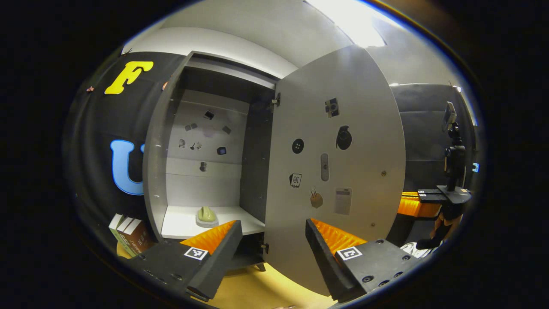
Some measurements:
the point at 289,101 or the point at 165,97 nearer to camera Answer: The point at 165,97.
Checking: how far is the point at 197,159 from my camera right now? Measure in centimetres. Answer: 54.6 cm.
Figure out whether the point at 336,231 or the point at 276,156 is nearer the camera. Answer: The point at 336,231.
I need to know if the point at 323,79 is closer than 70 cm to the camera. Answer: Yes.
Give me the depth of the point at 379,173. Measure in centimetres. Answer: 17.1 cm.
